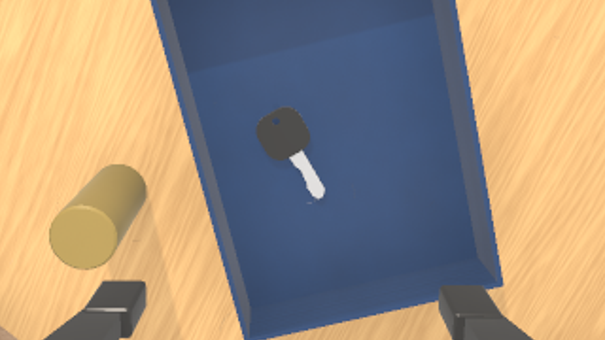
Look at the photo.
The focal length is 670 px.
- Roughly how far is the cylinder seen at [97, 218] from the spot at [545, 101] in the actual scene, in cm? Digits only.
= 21.9
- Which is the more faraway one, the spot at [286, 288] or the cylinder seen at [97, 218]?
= spot at [286, 288]
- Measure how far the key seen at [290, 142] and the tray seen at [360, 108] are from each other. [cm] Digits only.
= 3.8
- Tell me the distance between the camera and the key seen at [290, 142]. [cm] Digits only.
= 32.4
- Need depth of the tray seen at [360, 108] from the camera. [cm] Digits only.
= 32.5
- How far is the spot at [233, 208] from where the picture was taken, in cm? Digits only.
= 33.5
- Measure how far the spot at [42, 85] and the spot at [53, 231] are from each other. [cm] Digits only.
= 8.8
